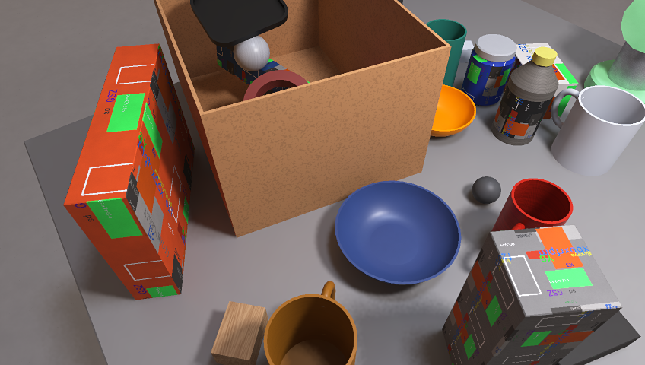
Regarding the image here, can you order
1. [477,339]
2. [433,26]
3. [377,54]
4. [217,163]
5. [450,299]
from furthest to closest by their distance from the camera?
[433,26] > [377,54] > [450,299] > [217,163] > [477,339]

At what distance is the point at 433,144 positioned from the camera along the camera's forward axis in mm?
713

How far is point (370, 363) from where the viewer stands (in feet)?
1.587

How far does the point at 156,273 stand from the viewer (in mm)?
498

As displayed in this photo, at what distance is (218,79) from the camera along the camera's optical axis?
836 millimetres

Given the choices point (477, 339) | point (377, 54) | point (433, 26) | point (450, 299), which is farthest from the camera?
point (433, 26)

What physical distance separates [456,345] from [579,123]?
38.2 centimetres

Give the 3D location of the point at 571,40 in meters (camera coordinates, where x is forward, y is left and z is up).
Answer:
(0.913, -0.530, 0.302)

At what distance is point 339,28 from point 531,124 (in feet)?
1.207

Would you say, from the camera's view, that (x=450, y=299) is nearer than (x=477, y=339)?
No

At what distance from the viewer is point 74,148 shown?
2.359ft

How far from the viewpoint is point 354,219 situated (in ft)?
1.946

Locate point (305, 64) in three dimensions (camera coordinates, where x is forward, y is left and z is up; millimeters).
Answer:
(865, 34, 238)

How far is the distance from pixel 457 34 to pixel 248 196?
49.6 centimetres

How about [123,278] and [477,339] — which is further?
[123,278]

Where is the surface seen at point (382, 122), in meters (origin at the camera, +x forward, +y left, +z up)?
(0.552, -0.078, 0.078)

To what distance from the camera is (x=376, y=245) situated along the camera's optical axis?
581 mm

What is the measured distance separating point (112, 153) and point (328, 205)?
0.303 metres

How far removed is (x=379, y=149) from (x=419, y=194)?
0.278 feet

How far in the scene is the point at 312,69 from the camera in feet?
2.798

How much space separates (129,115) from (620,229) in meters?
0.653

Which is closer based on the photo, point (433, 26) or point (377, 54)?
point (377, 54)

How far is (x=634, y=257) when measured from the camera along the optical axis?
0.567 meters
